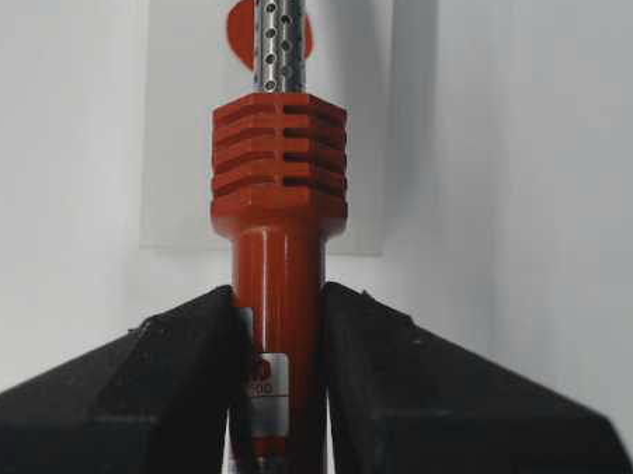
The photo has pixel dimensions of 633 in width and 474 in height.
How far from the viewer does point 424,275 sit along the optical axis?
0.23 metres

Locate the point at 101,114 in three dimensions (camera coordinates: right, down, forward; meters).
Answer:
(-0.053, -0.030, 0.224)

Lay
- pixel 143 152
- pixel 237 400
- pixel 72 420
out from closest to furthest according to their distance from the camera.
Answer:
pixel 72 420, pixel 237 400, pixel 143 152

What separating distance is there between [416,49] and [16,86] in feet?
0.33

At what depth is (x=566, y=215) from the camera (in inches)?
9.16

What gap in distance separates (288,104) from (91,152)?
8.6cm

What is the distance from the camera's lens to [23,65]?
0.22m

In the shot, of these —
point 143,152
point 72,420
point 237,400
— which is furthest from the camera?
point 143,152

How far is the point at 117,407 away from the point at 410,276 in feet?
0.49

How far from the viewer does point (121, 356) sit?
106mm

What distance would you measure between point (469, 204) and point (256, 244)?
9.3cm

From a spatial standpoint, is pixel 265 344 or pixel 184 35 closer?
pixel 265 344

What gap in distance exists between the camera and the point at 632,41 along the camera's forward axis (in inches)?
9.35

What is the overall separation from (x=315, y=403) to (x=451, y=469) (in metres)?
0.07

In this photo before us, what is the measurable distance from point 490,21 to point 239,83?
0.07m

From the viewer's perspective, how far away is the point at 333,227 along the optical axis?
155 millimetres

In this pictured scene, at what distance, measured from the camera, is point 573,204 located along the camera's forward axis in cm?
23.3

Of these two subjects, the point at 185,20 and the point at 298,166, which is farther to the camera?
the point at 185,20

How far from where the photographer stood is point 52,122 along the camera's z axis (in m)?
0.22

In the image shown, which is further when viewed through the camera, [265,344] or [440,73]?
[440,73]

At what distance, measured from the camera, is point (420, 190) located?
23.0 centimetres

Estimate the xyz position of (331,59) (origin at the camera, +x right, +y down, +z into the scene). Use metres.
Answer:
(0.004, -0.041, 0.212)

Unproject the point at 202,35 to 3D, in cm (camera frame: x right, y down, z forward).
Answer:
(-2.6, -4.6, 21.2)
